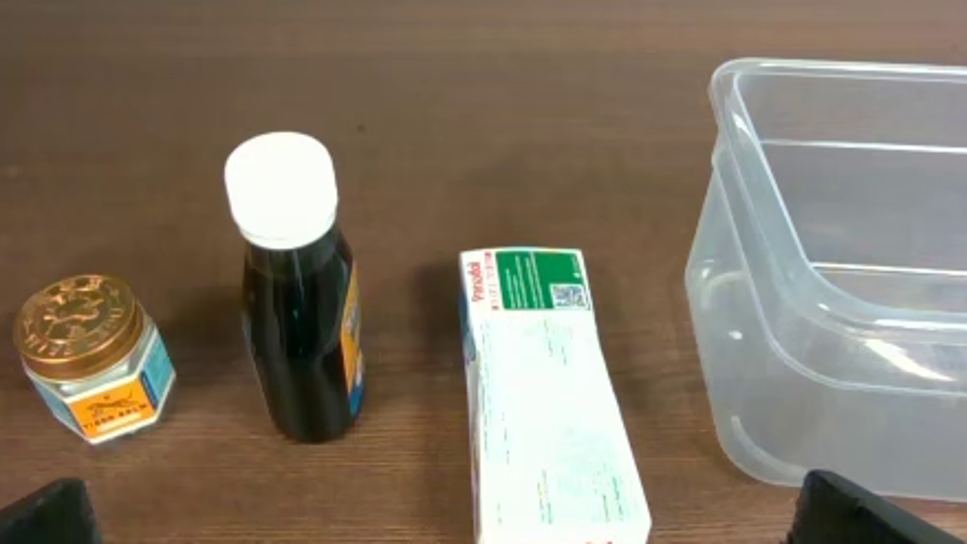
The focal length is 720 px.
If a hook dragged the small gold-lidded jar located at <89, 344> horizontally until it reached the nearer side edge of the picture, would it move right or left? -> left
An arm moving in from the image's right side grabs the first object it reaches horizontally. Which is it, the white cap located at <280, 179> or the small gold-lidded jar located at <89, 344>? -> the white cap
If the left and right halves of the photo were swapped, would the white cap located at <280, 179> end up in the left half? -> no
